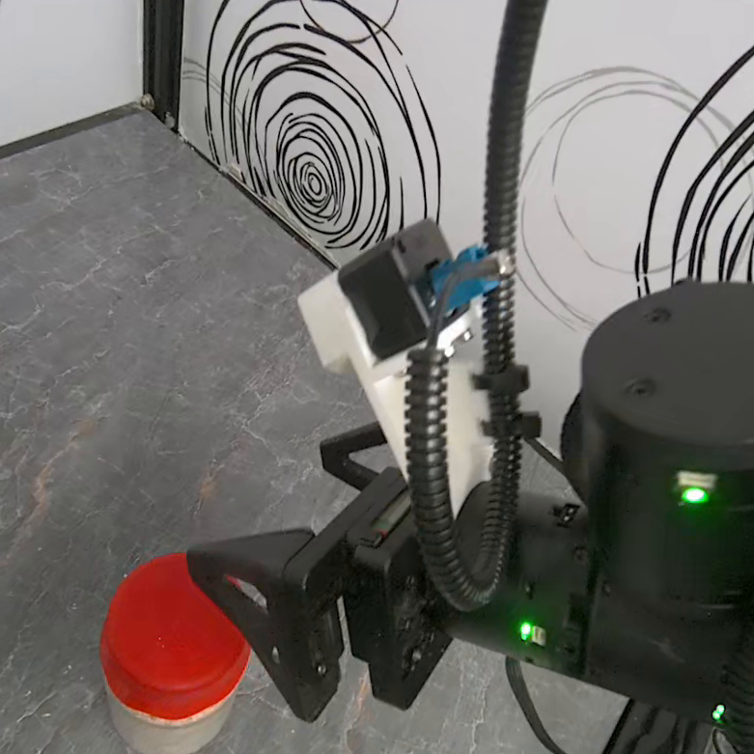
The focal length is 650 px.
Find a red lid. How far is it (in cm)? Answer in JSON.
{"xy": [175, 649], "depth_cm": 29.7}
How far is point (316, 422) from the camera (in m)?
0.550
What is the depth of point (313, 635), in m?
0.216
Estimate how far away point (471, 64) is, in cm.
51.8
